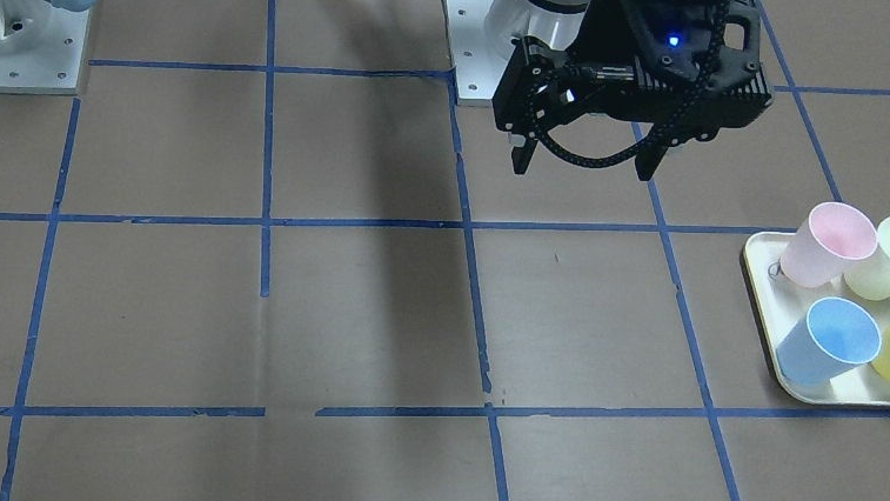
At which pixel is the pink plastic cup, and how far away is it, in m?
(832, 235), 0.943 m
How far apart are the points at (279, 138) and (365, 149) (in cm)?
10.9
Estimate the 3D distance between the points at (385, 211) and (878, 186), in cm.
63.4
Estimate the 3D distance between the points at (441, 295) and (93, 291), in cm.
39.1
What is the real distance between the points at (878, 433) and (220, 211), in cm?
76.0
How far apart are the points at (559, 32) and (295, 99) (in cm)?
34.9
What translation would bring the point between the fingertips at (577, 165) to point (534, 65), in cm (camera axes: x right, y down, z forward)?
-5.5, -4.8, -9.2
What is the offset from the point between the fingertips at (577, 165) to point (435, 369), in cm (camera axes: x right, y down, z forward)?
-6.7, 17.8, 28.3
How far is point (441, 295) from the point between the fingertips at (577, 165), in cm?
35.2
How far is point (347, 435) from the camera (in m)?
0.840
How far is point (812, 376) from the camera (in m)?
0.865
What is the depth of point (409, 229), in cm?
97.4
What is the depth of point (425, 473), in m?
0.827
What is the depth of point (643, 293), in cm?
94.4
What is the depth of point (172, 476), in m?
0.811
